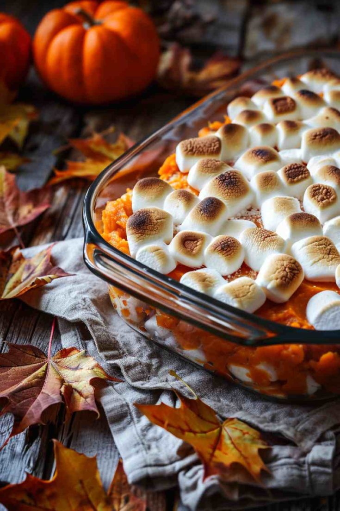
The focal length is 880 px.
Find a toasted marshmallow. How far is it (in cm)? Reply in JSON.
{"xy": [241, 294], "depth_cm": 52.4}
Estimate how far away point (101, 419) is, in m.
0.553
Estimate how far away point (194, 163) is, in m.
0.638
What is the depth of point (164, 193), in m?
0.605
